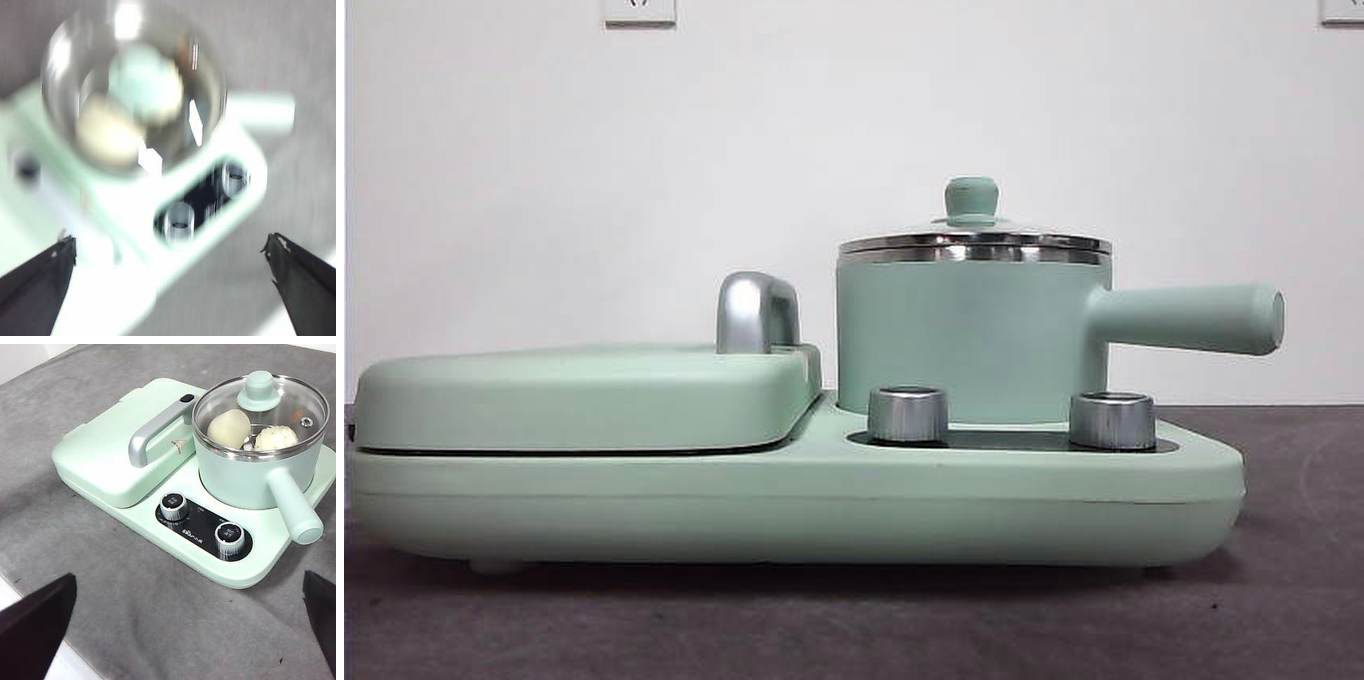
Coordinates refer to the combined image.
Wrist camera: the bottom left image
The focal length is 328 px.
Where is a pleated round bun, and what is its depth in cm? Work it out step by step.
Position in the image: (276, 439)
Edges: (256, 439), (296, 436)
Size in the image = sqrt((296 - 256)^2 + (439 - 436)^2) = 40 px
True size ≈ 4.6 cm
Depth = focal length * true size / size in the image = 328 * 4.6 / 40 = 37.7 cm
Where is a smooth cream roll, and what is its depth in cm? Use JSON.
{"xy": [229, 427], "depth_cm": 41.7}
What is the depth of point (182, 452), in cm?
46.3
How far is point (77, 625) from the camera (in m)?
0.392
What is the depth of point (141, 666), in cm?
35.3
